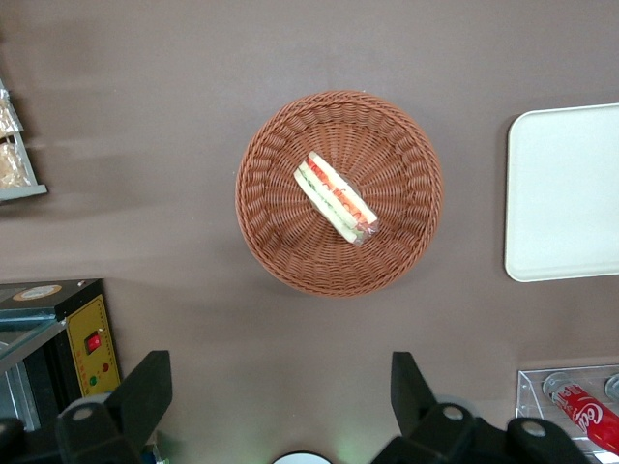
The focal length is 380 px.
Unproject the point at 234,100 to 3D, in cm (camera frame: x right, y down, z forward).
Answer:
(-11.5, -20.3, 55.3)

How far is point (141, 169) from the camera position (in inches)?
22.77

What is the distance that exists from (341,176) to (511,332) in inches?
15.60

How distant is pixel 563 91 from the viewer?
0.546m

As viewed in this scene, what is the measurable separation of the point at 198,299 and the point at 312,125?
338mm

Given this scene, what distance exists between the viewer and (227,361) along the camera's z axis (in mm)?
653

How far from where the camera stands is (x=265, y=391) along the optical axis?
0.666 metres

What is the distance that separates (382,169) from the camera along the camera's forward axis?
560 mm

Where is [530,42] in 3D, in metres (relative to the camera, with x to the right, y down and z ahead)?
(0.311, -0.278, 0.531)

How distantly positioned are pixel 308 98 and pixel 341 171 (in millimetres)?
114

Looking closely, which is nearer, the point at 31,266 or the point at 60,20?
the point at 60,20

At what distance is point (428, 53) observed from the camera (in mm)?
536

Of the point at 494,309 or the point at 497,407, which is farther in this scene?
the point at 497,407

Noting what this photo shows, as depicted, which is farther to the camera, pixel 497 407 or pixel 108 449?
pixel 497 407

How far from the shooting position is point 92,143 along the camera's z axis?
57.0 centimetres

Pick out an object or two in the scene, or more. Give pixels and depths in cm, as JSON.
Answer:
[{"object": "round reddish-brown wicker basket", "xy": [271, 221], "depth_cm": 58.2}, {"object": "cream tray", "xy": [566, 193], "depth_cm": 57.8}, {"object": "yellow panel", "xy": [73, 343], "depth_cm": 53.1}, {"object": "sandwich", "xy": [335, 197], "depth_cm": 49.4}]

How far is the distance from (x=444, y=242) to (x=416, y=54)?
0.285 m

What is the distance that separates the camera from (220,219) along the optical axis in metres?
0.595
